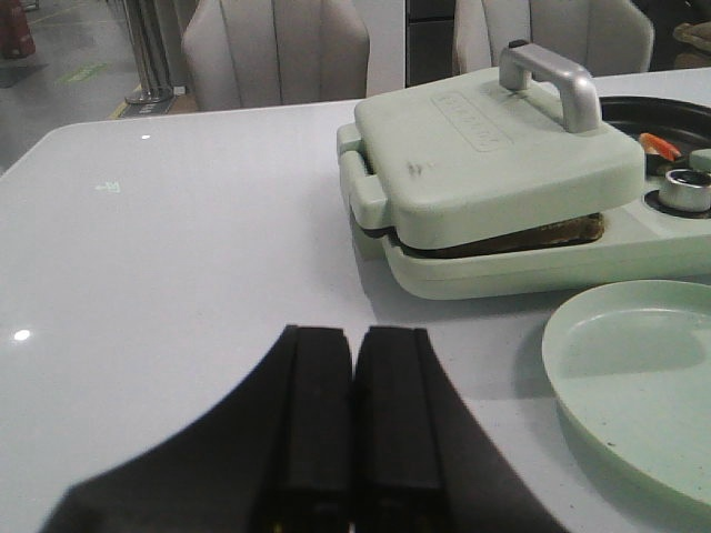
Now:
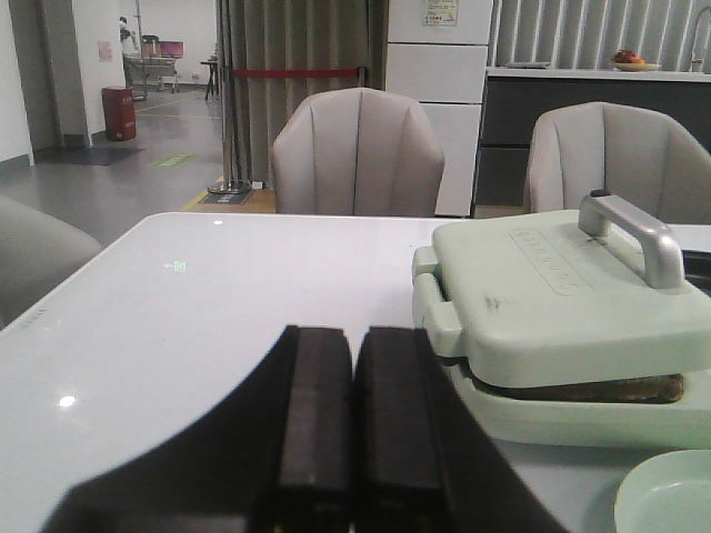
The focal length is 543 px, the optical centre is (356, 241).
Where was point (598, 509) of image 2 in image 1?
[528, 348]
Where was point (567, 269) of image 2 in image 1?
[488, 126]
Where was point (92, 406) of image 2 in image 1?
[16, 332]
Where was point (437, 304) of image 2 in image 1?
[361, 179]
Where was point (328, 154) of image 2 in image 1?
[245, 44]
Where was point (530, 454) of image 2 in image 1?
[460, 310]
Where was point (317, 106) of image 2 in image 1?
out of view
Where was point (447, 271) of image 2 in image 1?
[370, 145]
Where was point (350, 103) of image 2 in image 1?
out of view
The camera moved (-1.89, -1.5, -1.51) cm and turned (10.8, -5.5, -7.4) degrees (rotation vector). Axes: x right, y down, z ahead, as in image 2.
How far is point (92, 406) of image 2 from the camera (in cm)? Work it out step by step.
Same point in image 1: (16, 332)
Lens distortion: small
Corrected for the turn = (16, 332) rotated by (-10.8, 5.5, 7.4) degrees = (57, 392)
Disparity in x = 57 - 92 = -35 px
Pixels from centre = 57 - 356 = -299 px
Depth = (focal length * move right - pixels from centre * move ahead) / disparity = (543 * (-1.89) - (-299) * (-1.51)) / (-35) = (-1026.27 - 451.49) / (-35) = -1477.76 / (-35) = 42.2 cm
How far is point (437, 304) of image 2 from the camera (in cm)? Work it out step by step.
Same point in image 1: (361, 179)
Lens distortion: small
Corrected for the turn = (361, 179) rotated by (-10.8, 5.5, 7.4) degrees = (415, 286)
Disparity in x = 415 - 437 = -22 px
Pixels from centre = 415 - 356 = 59 px
Depth = (focal length * move right - pixels from centre * move ahead) / disparity = (543 * (-1.89) - 59 * (-1.51)) / (-22) = (-1026.27 - (-89.09)) / (-22) = -937.18 / (-22) = 42.6 cm
